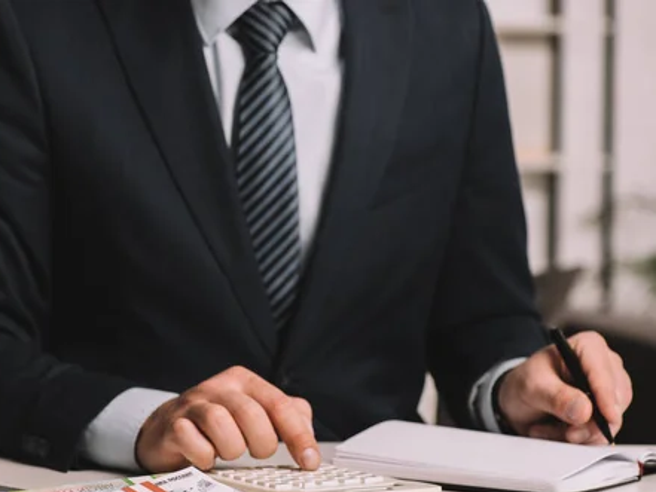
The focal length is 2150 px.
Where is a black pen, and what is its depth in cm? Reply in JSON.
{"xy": [579, 378], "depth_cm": 170.0}
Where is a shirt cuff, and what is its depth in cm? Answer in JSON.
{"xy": [121, 428], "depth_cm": 162.1}
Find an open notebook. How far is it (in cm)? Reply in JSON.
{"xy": [491, 460], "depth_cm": 157.1}
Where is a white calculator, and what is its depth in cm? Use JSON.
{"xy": [329, 489], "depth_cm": 143.5}
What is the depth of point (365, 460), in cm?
159.4
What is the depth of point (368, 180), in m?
1.953
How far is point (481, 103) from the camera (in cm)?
208.0
